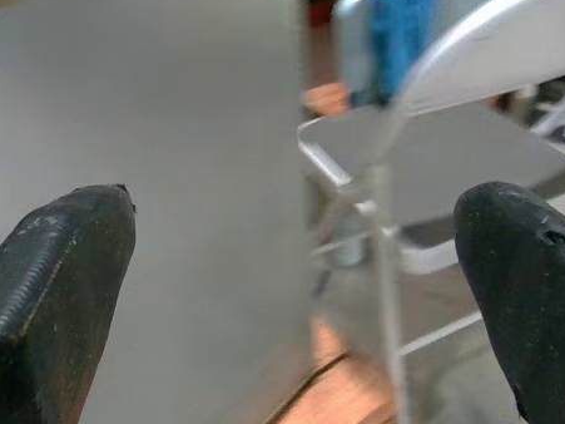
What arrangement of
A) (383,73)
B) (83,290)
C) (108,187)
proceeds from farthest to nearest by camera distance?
(383,73) > (108,187) > (83,290)

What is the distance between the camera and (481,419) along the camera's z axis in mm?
926

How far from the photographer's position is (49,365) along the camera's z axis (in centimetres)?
6.6

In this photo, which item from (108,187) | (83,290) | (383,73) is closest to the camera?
(83,290)

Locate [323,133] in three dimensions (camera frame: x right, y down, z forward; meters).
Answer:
(0.069, -0.133, 0.870)

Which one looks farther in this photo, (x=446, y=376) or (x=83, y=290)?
(x=446, y=376)

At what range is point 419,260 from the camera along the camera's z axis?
2.289 ft

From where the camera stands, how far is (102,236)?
0.082m

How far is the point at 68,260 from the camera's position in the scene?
0.229 feet

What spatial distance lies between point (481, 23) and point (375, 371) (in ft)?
1.782

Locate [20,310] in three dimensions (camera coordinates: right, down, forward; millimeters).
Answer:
(-31, 12, 61)

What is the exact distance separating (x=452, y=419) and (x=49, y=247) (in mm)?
988

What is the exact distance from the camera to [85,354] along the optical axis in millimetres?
78

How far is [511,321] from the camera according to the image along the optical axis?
84mm

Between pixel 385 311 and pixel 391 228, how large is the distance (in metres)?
0.125

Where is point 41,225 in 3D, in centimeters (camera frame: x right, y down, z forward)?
(-3.6, 0.2, 7.4)

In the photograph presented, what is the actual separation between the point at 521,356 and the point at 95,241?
0.226ft

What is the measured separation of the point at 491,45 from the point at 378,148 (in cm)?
16.6

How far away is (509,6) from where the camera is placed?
1.501 ft

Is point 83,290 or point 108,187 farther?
point 108,187

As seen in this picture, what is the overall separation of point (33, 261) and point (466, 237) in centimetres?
7.6

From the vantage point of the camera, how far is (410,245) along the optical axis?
0.704 meters
